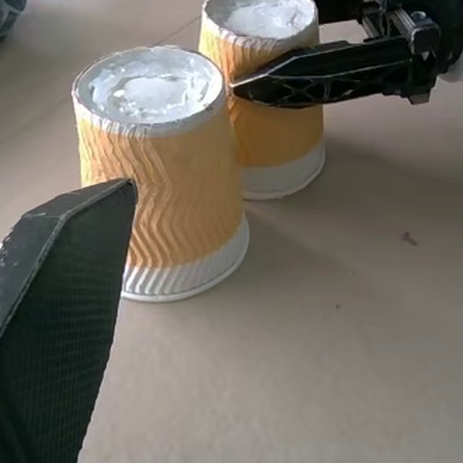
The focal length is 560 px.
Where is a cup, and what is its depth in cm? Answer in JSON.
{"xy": [149, 104], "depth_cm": 19.6}
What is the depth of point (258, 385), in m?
0.201
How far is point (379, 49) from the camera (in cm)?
22.8
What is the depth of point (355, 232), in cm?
25.9
